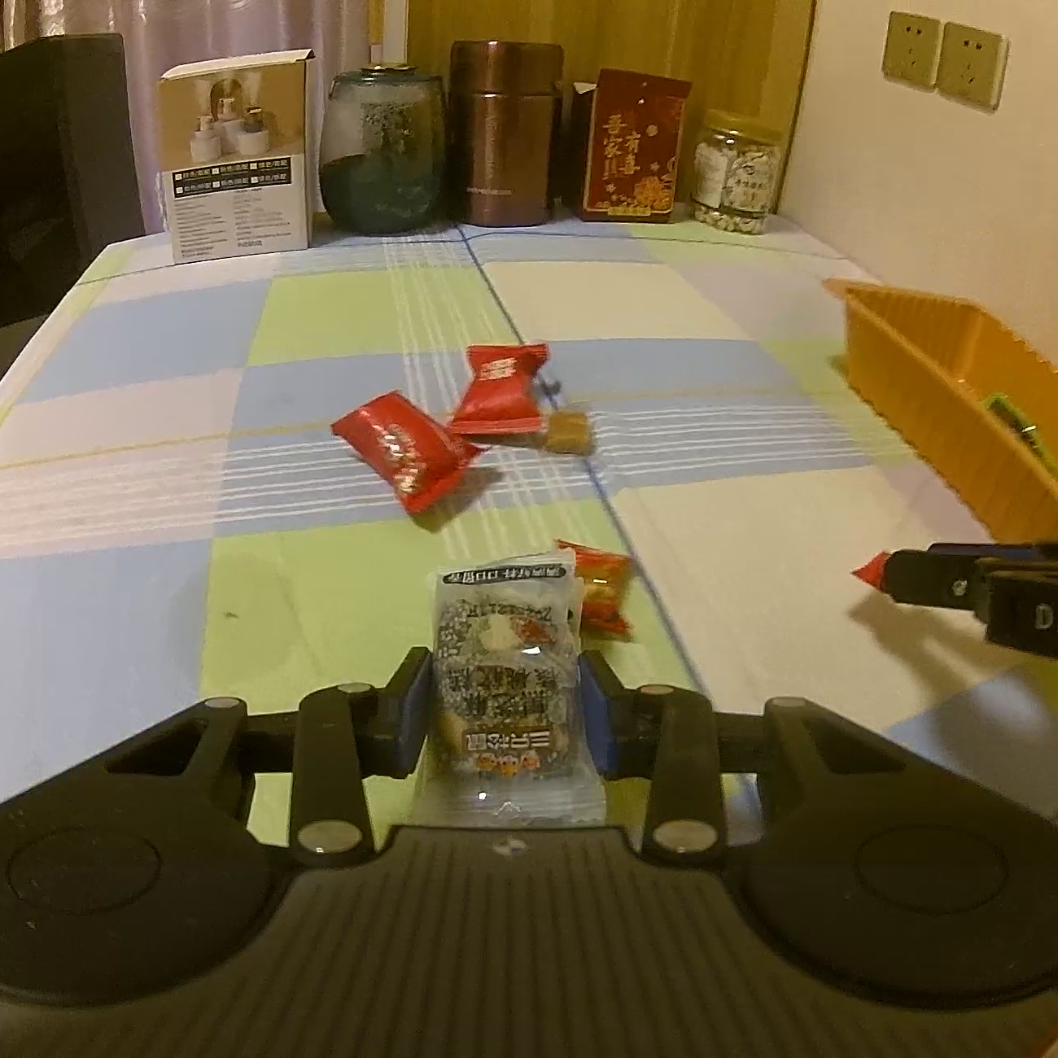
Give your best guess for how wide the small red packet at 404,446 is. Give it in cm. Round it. 3
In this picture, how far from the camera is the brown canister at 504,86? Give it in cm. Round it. 46
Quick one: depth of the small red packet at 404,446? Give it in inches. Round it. 10
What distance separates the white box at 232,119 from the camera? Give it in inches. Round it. 15
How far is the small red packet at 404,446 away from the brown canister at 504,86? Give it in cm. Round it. 42
